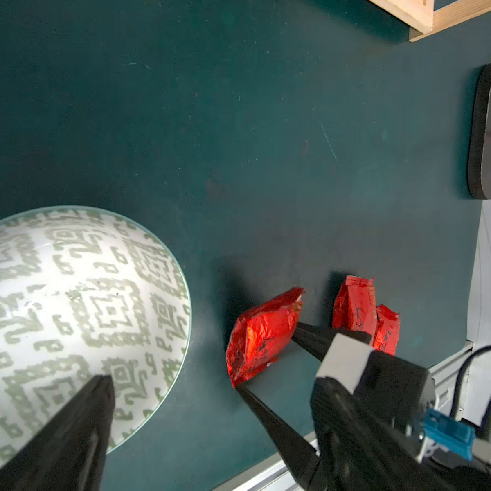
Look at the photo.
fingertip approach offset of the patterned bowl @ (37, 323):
0.054 metres
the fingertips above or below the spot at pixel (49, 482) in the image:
above
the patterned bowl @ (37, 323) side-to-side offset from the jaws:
left 0.098 metres
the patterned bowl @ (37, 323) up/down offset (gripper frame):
down 0.021 metres
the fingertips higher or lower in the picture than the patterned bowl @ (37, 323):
lower
